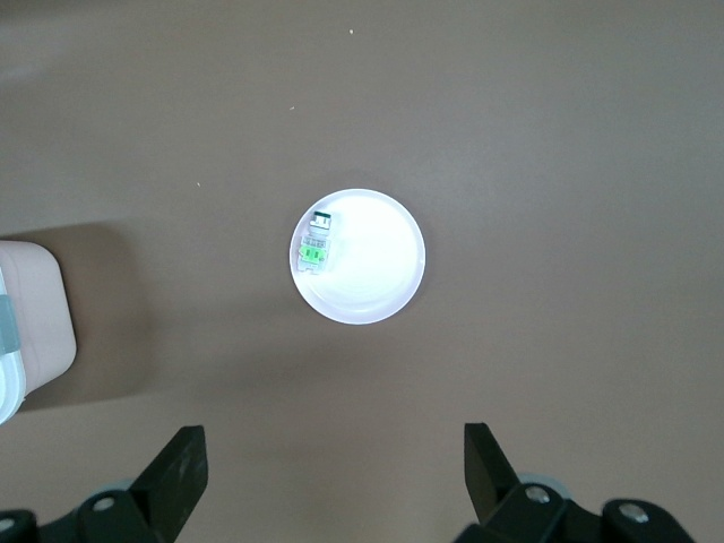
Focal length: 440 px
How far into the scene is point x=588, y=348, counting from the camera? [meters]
0.614 m

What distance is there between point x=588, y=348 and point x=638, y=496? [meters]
0.235 m

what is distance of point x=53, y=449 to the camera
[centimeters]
64.9 cm

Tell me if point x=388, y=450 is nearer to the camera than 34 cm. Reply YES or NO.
NO

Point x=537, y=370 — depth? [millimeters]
619 mm

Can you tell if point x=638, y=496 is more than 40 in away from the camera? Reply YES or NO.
NO

